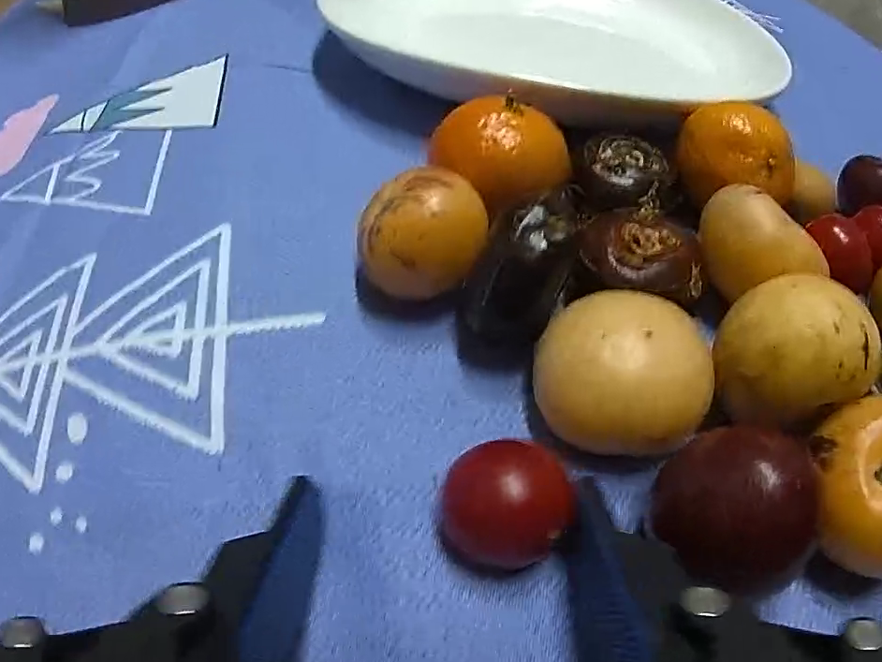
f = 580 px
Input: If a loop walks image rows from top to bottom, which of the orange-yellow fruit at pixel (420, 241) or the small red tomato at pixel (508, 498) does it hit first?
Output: The orange-yellow fruit.
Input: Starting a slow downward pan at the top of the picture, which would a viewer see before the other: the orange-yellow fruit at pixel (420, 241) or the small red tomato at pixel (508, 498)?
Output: The orange-yellow fruit.
